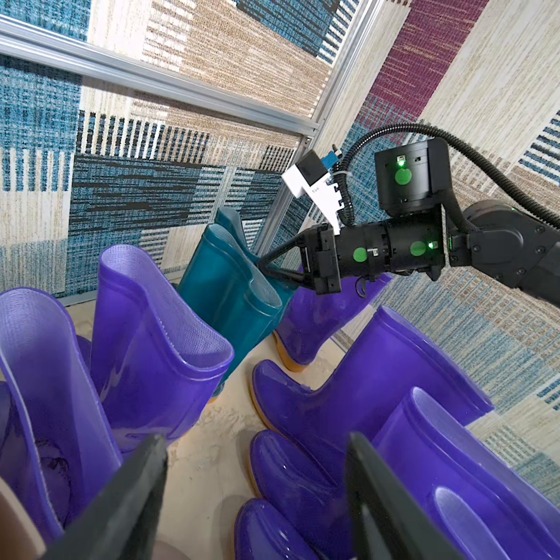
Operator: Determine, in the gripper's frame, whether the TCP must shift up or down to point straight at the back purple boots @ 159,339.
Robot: down
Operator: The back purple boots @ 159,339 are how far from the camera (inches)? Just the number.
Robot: 9.8
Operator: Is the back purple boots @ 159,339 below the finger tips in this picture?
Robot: no
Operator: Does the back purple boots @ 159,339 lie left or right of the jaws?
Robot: left
